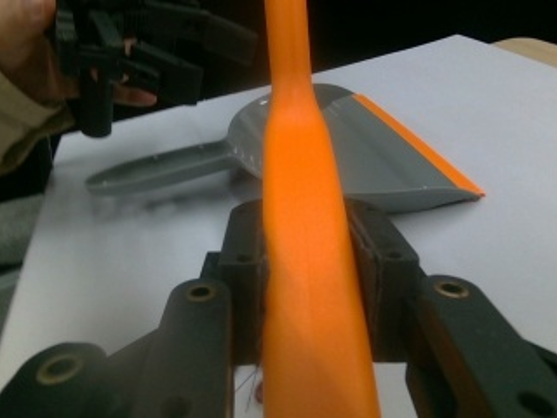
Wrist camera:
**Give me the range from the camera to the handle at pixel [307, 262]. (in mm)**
It's roughly 82 mm from the lens.

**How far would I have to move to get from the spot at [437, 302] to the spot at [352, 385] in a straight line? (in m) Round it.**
~0.02 m

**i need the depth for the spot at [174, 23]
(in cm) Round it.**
25 cm.

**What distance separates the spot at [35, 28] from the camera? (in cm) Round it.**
The spot at [35, 28] sits about 22 cm away.

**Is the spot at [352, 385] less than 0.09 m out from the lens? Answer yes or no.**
yes

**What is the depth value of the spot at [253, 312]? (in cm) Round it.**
Its depth is about 8 cm.

